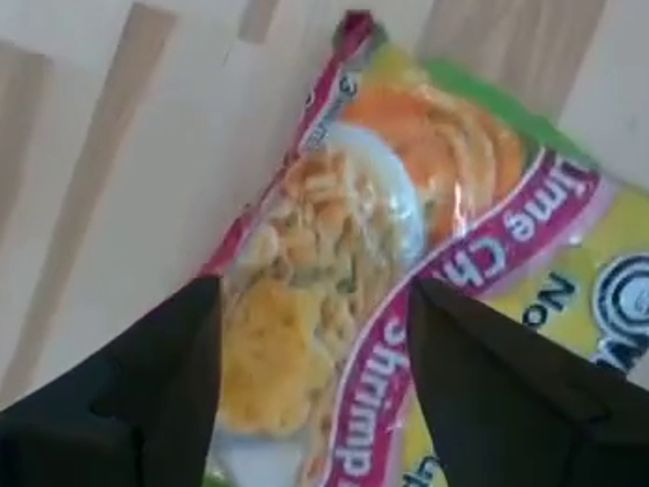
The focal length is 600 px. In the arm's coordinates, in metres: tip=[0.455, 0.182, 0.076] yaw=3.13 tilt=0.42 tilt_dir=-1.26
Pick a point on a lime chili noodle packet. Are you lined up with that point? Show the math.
Lime chili noodle packet: pixel (422, 193)
Going straight down, the gripper lands at: (328, 285)
Offset right in the image: about 0.022 m
Offset up in the image: about 0.022 m
Image right, in the arm's axes = (cos(yaw), sin(yaw)) = (cos(3.13), sin(3.13)) = (-1.000, 0.012)
Image up, in the arm's axes = (-sin(yaw), cos(yaw)) = (-0.012, -1.000)
Move = offset right * image right + offset up * image up = 0.022 * (-1.000, 0.012) + 0.022 * (-0.012, -1.000) = (-0.022, -0.022) m
Target = tip + move = (0.455, 0.182) + (-0.022, -0.022) = (0.433, 0.160) m
Distance to move = sqrt((-0.022)^2 + (-0.022)^2) = 0.031 m
Lined up (within 0.02 m)? 0.031 >= 0.02, so no
